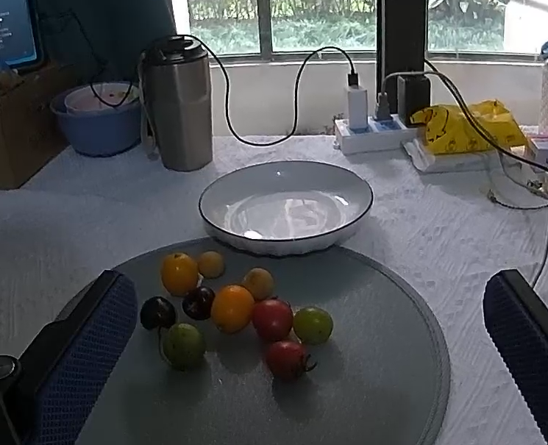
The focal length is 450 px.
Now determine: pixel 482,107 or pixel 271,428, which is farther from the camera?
Pixel 482,107.

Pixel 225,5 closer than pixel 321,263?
No.

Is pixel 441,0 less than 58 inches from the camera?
No.

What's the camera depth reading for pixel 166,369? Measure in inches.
About 12.5 inches.

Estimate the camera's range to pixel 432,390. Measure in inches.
About 11.0 inches.

